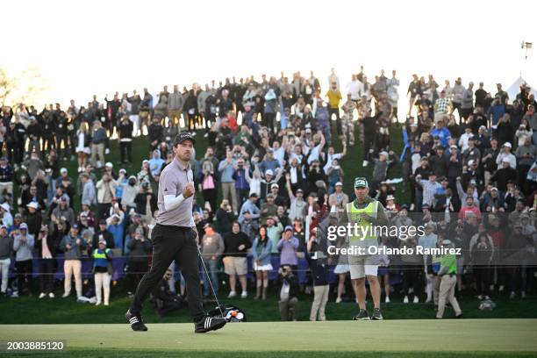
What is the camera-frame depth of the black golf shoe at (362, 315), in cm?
1297.7
